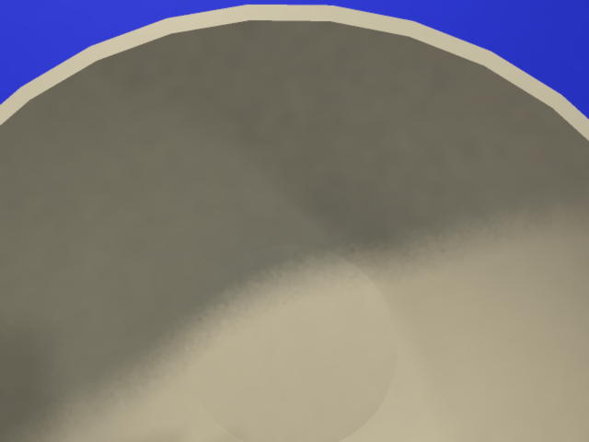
measured depth of the point at (179, 226): 15.4 centimetres.
deeper of the point at (454, 113) and the bowl at (293, 238): The bowl at (293, 238).
the point at (217, 182) depth from viewpoint: 14.8 centimetres.
range to the point at (140, 79): 10.6 centimetres.
d(the point at (140, 79), the bowl at (293, 238)): 7.5 centimetres.
lens-to-point at (143, 63) distance: 9.9 centimetres.
